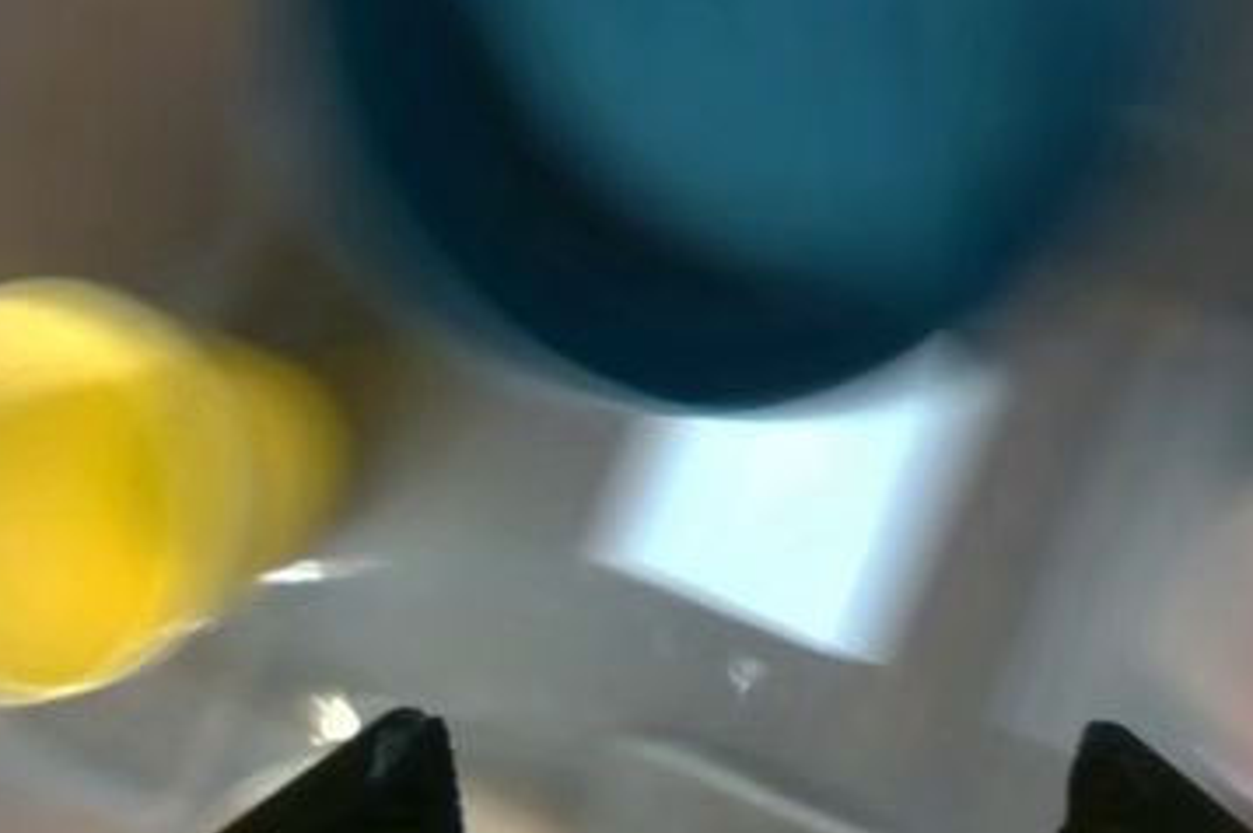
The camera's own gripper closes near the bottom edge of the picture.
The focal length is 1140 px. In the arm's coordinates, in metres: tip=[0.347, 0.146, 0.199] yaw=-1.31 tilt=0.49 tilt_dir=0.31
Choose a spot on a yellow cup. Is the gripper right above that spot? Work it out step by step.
Yellow cup: pixel (75, 463)
Going straight down, the gripper lands at: (770, 572)
Gap right in the image ~ -0.146 m
Gap up in the image ~ 0.028 m
Image right, in the arm's axes = (cos(yaw), sin(yaw)) = (cos(-1.31), sin(-1.31)) = (0.258, -0.966)
Image up, in the arm's axes = (-sin(yaw), cos(yaw)) = (0.966, 0.258)
Move = gap right * image right + gap up * image up = -0.146 * (0.258, -0.966) + 0.028 * (0.966, 0.258) = (-0.011, 0.148) m
Target = tip + move = (0.347, 0.146) + (-0.011, 0.148) = (0.336, 0.294) m
Distance to move = sqrt((-0.011)**2 + 0.148**2) = 0.148 m
Lined up (within 0.02 m)? 0.148 >= 0.02, so no
